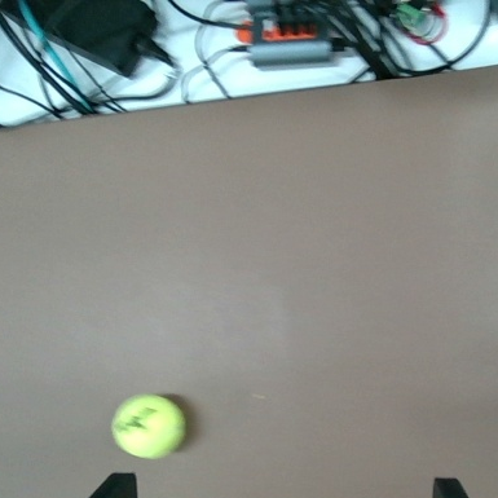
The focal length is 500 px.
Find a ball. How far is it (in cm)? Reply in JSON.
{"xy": [148, 426], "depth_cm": 53.0}
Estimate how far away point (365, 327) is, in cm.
56.7
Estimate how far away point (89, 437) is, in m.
0.598
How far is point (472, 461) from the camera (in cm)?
54.9
